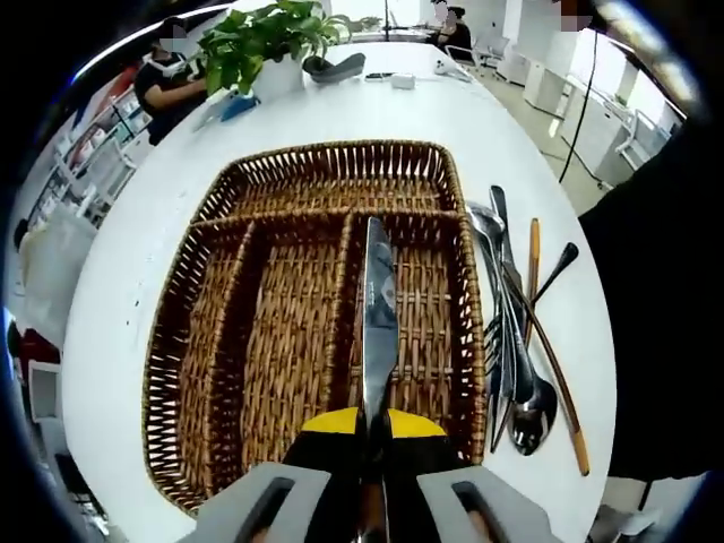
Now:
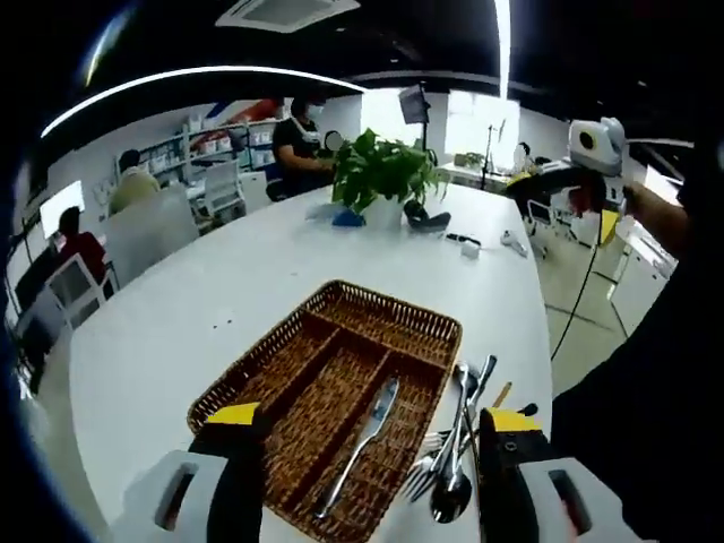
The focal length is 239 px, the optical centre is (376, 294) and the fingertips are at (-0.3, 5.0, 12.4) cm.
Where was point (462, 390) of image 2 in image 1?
[486, 242]
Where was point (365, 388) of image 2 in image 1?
[338, 296]
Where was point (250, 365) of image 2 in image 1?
[167, 347]
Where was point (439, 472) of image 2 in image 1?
[511, 396]
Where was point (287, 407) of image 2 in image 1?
[240, 391]
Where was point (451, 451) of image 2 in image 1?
[516, 353]
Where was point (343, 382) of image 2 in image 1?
[297, 304]
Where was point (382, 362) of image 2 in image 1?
[345, 241]
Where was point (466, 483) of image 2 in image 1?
[548, 393]
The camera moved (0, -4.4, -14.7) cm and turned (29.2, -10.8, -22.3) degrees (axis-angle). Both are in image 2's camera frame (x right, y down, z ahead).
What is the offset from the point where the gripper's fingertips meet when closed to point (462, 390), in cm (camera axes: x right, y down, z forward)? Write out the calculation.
Same point in image 1: (486, 242)
Lens distortion: small
Corrected for the turn = (486, 242) rotated by (-29.2, 10.8, 22.3) degrees = (545, 432)
Disparity in x = 545 - 462 = 83 px
Pixels from centre = 545 - 376 = 169 px
Depth = (focal length · move right - pixels from centre · move ahead) / disparity = (239 · 0 - 169 · (-14.7)) / 83 = (0 - (-2484.3)) / 83 = 2484.3 / 83 = 29.9 cm
Right of the camera ≈ 12.0 cm
Down from the camera ≈ 13.4 cm
Offset = (right, down, depth) - fingertips = (12.0, 13.4, 29.9) - (-0.3, 5.0, 12.4) = (12.3, 8.4, 17.5) cm
Is that point where the fingertips would close? no
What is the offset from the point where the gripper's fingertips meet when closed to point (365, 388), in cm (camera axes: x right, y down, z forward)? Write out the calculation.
Same point in image 1: (338, 296)
Lens distortion: too large to triangulate
Depth by eye ≈ 27.3 cm
Right of the camera ≈ -1.2 cm
Down from the camera ≈ 11.3 cm
Offset = (right, down, depth) - fingertips = (-1.2, 11.3, 27.3) - (-0.3, 5.0, 12.4) = (-0.9, 6.3, 14.9) cm
Is that point where the fingertips would close? no
